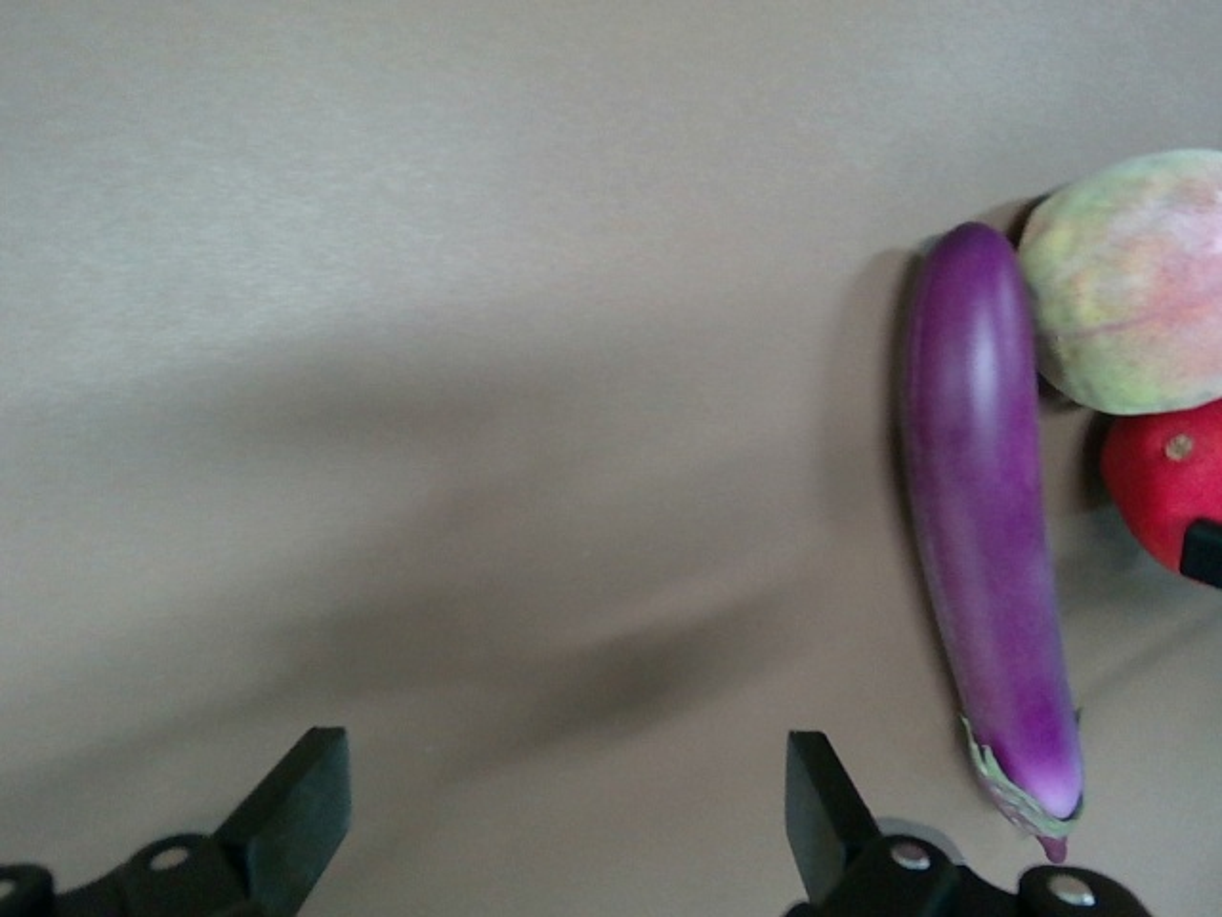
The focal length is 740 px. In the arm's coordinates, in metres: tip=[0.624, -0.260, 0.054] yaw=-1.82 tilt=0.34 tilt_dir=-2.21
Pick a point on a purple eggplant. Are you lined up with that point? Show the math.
Purple eggplant: pixel (969, 373)
Spot straight below the gripper: (519, 638)
Error right in the image: about 0.132 m
Error up in the image: about 0.075 m
Image right, in the arm's axes = (cos(yaw), sin(yaw)) = (cos(-1.82), sin(-1.82)) = (-0.247, -0.969)
Image up, in the arm's axes = (-sin(yaw), cos(yaw)) = (0.969, -0.247)
Move = error right * image right + error up * image up = 0.132 * (-0.247, -0.969) + 0.075 * (0.969, -0.247) = (0.040, -0.146) m
Goal = tip + move = (0.624, -0.260) + (0.040, -0.146) = (0.664, -0.406) m
Length of the move = sqrt(0.040^2 + (-0.146)^2) = 0.151 m
Lined up (within 0.02 m)? 0.151 >= 0.02, so no
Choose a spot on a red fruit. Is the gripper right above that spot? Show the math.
Red fruit: pixel (1159, 457)
Spot straight below the gripper: (519, 638)
Error right in the image: about 0.210 m
Error up in the image: about 0.044 m
Image right, in the arm's axes = (cos(yaw), sin(yaw)) = (cos(-1.82), sin(-1.82)) = (-0.247, -0.969)
Image up, in the arm's axes = (-sin(yaw), cos(yaw)) = (0.969, -0.247)
Move = error right * image right + error up * image up = 0.210 * (-0.247, -0.969) + 0.044 * (0.969, -0.247) = (-0.009, -0.214) m
Goal = tip + move = (0.624, -0.260) + (-0.009, -0.214) = (0.615, -0.474) m
Length of the move = sqrt((-0.009)^2 + (-0.214)^2) = 0.214 m
Lined up (within 0.02 m)? 0.214 >= 0.02, so no
